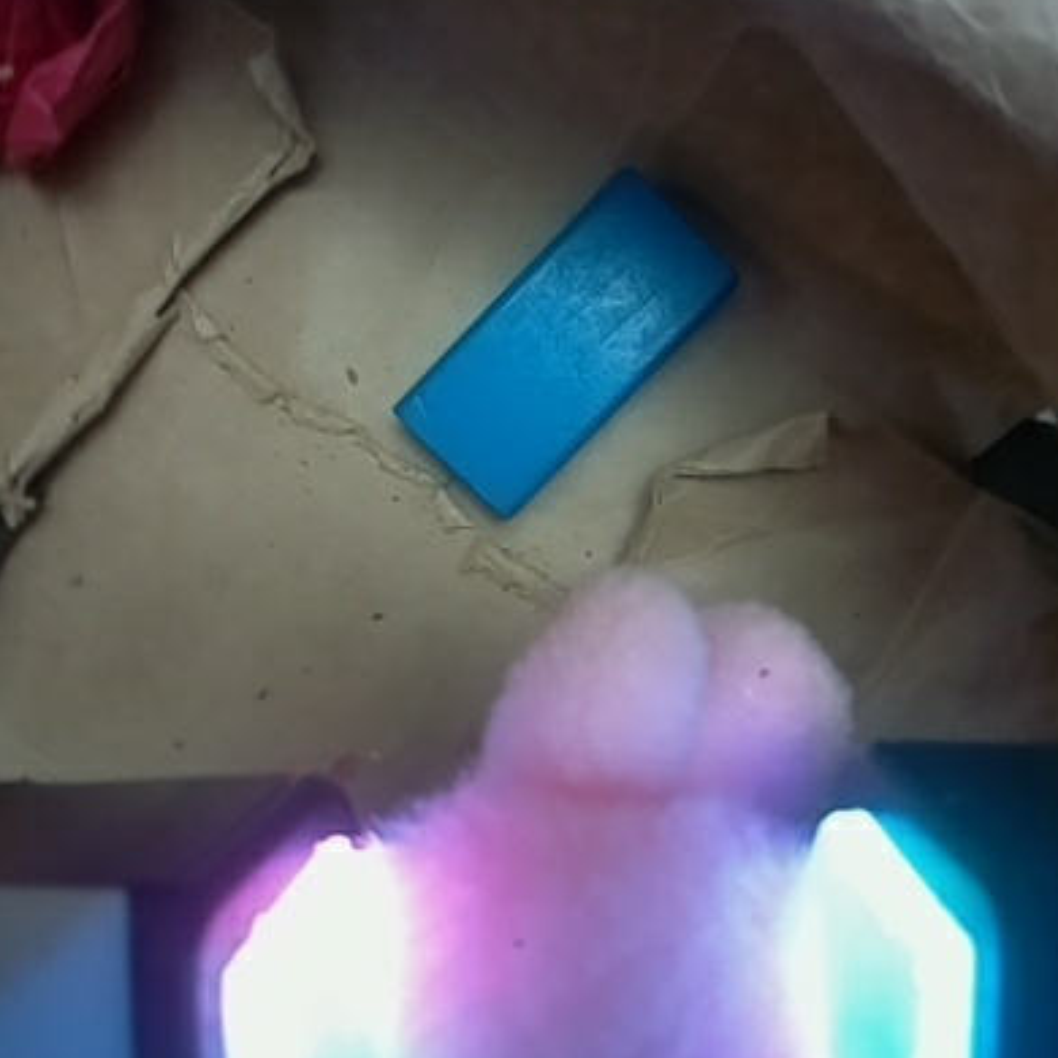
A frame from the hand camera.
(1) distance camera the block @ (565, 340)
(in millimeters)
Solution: The camera is separated from the block @ (565, 340) by 178 millimeters.
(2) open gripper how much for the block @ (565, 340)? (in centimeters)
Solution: The block @ (565, 340) has a width of 3.2 centimeters.
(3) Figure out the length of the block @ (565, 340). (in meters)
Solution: A ruler laid along the block @ (565, 340) would read about 0.070 meters.
